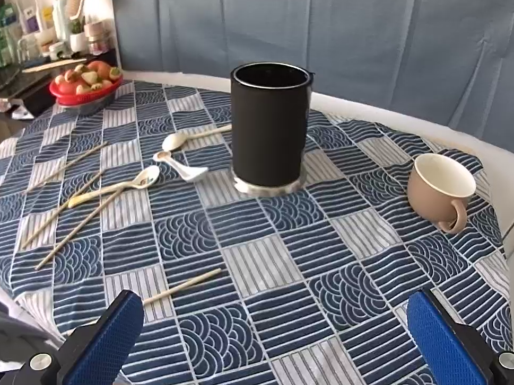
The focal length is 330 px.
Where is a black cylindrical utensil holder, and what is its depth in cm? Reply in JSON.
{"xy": [270, 125], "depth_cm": 39.6}
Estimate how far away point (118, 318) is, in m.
0.09
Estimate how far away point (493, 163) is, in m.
0.63
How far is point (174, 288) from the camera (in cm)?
34.0
